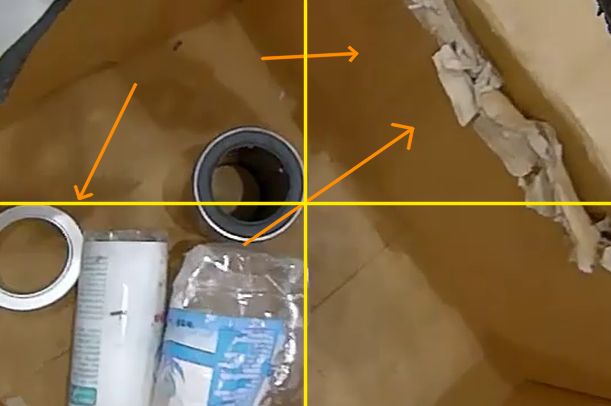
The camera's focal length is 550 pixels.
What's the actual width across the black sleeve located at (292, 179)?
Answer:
It measures about 5.1 cm.
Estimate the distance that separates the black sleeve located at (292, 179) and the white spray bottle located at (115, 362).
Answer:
Roughly 11.2 cm in a straight line.
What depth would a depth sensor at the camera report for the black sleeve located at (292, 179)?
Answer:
Maybe 24.8 cm.
